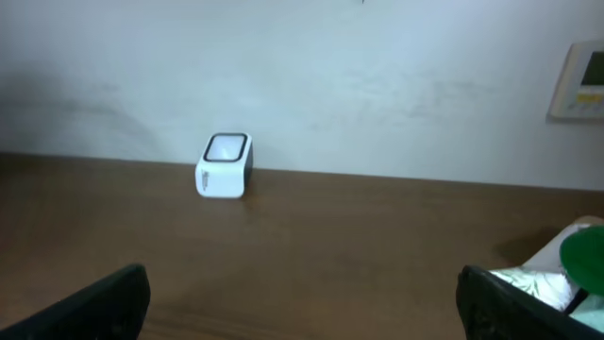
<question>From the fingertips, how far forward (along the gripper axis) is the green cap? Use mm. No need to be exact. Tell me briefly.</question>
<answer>Approximately 180 millimeters.</answer>
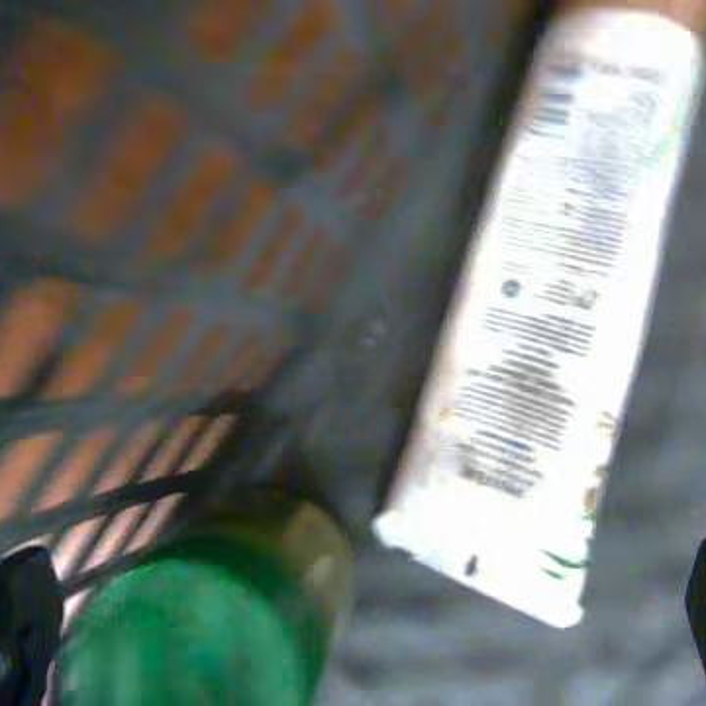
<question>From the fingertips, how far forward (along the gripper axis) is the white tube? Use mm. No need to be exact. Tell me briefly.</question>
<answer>Approximately 116 millimeters.</answer>
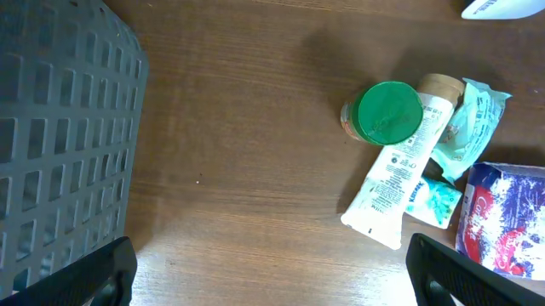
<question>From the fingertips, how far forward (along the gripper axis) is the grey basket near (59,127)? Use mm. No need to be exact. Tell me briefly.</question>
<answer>Approximately 116 millimeters.</answer>
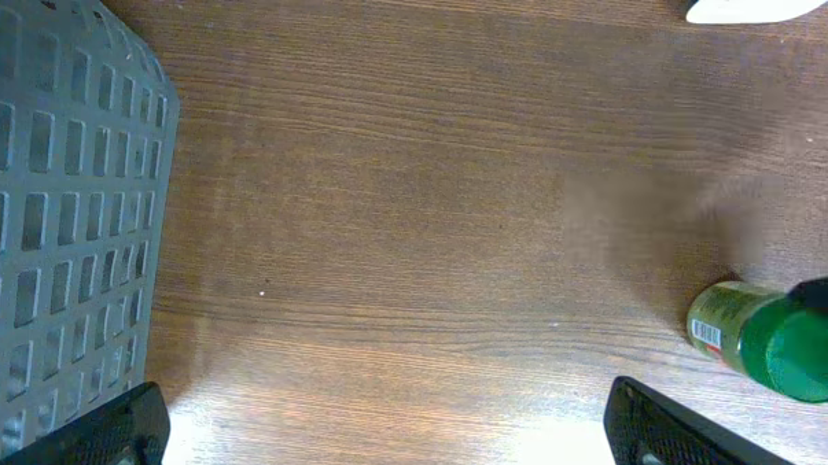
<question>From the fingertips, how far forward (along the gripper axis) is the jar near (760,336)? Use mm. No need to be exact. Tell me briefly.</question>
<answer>Approximately 160 millimeters.</answer>
